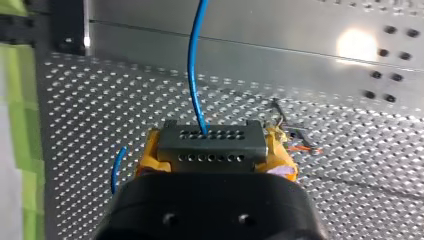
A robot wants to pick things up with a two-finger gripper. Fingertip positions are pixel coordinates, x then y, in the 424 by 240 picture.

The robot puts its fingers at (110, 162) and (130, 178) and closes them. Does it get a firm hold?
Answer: Yes

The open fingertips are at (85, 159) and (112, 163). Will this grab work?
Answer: No

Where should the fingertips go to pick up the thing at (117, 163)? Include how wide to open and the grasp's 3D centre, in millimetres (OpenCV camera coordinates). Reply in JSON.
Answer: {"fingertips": [[105, 161], [133, 178]], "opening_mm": 49, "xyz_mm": [-141, 72, 464]}

